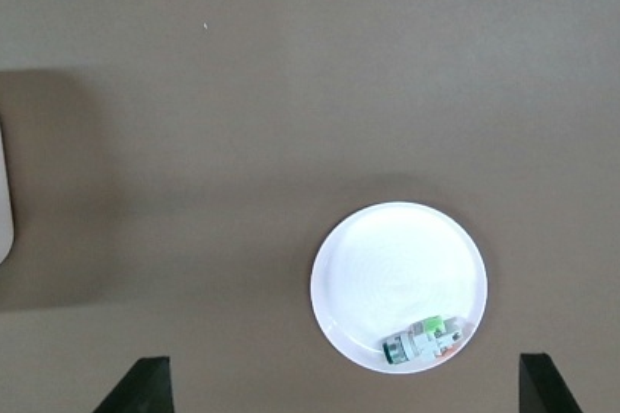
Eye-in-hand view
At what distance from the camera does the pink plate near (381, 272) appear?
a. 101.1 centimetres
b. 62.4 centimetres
b. 62.4 centimetres
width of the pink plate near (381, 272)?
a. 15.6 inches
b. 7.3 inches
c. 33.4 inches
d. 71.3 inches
b. 7.3 inches
